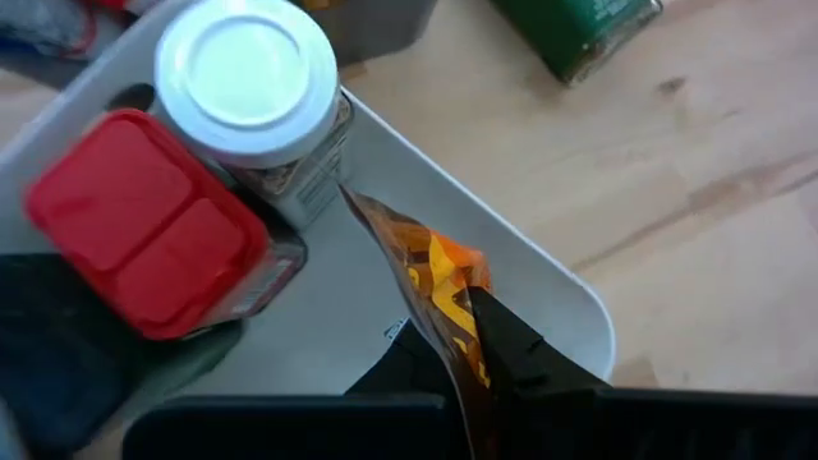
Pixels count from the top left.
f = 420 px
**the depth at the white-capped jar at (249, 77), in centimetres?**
The camera is 10.3 centimetres from the white-capped jar at (249, 77).

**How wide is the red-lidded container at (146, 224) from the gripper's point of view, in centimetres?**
The red-lidded container at (146, 224): about 6.4 centimetres.

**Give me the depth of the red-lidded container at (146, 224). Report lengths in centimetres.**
Roughly 12.1 centimetres.

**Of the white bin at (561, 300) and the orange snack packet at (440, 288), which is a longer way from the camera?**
The white bin is further.

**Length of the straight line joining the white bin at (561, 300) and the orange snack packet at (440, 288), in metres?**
roughly 0.080 metres

